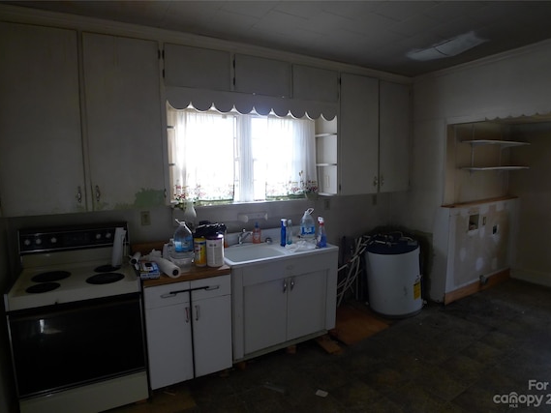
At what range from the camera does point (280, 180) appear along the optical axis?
3.09 meters

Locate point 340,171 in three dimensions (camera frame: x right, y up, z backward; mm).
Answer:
(595, 320, -3086)

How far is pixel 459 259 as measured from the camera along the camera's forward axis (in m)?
3.60

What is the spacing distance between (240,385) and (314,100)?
2.30 m

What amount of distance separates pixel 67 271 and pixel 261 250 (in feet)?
4.67

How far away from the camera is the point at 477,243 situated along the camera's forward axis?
3817 millimetres

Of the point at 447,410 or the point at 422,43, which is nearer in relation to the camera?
the point at 447,410

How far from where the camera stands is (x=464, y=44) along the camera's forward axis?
8.70 ft

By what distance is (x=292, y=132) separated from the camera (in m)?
3.12

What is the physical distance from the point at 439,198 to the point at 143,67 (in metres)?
2.97

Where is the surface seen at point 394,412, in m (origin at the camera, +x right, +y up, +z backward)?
(0.73, -1.27, -2.08)

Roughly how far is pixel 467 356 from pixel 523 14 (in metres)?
2.44

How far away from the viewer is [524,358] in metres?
2.63

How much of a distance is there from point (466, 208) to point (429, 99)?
3.92 ft

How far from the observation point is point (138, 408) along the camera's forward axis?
6.79 ft

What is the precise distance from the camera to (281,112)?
106 inches

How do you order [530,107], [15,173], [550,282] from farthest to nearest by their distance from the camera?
[550,282], [530,107], [15,173]

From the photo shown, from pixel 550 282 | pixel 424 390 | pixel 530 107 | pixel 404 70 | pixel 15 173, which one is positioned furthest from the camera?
pixel 550 282

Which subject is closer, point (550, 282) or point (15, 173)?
point (15, 173)

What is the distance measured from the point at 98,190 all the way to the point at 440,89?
3.23 m

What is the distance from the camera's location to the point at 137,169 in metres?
2.24

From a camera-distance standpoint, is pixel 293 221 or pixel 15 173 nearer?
pixel 15 173

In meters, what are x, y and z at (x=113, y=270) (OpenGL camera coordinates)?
(-1.07, -0.42, -2.19)
